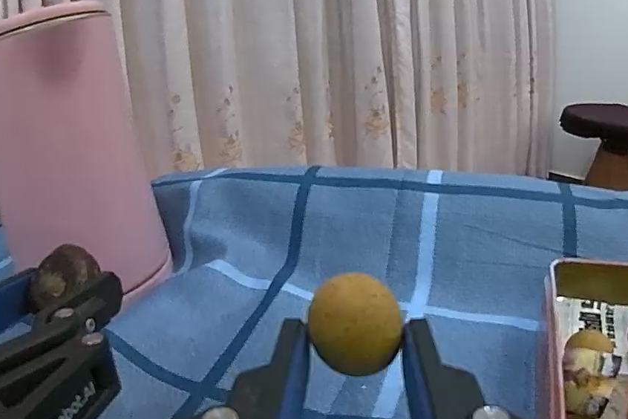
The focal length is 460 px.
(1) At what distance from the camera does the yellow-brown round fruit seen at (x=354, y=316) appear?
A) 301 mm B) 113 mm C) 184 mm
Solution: B)
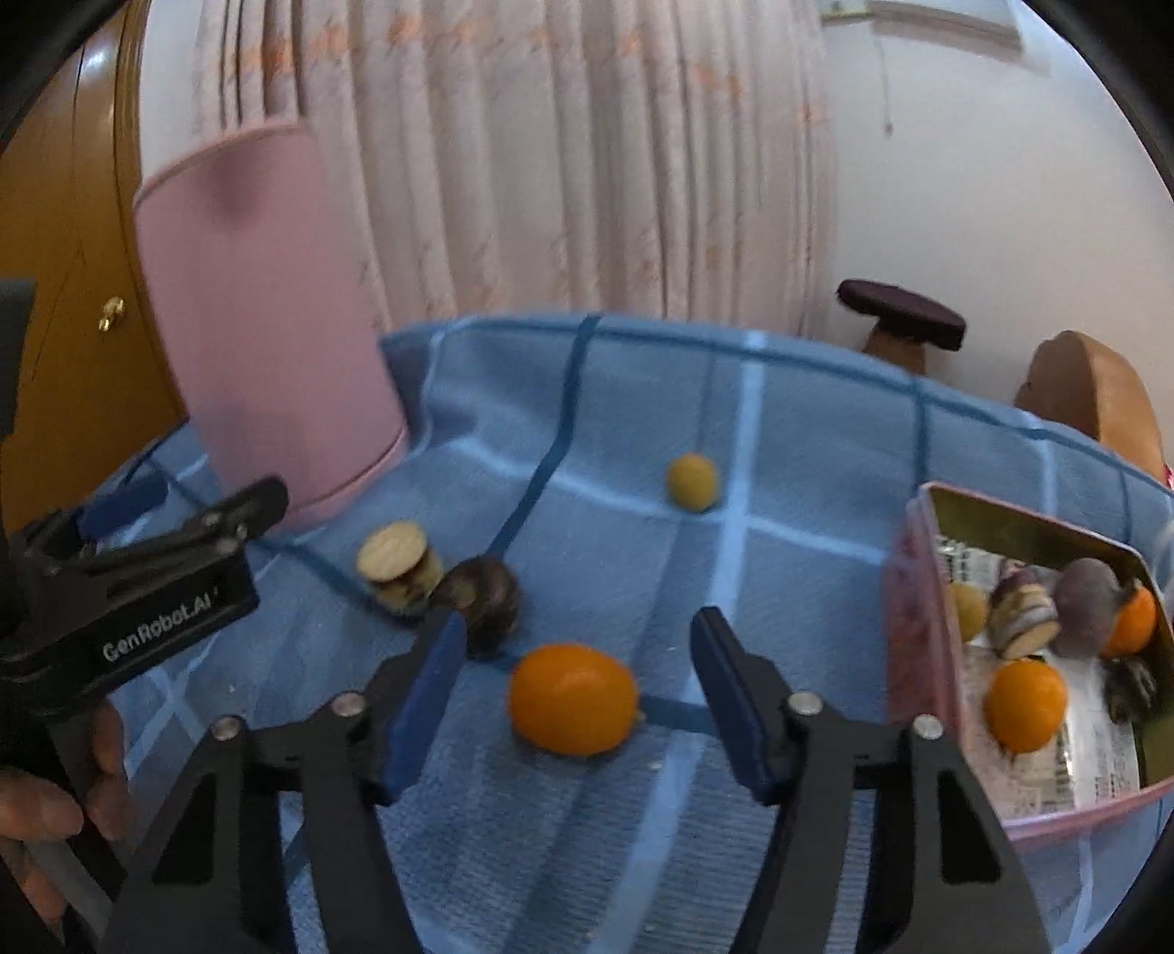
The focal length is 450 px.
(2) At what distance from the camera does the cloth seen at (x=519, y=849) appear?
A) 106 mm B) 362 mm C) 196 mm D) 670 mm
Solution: A)
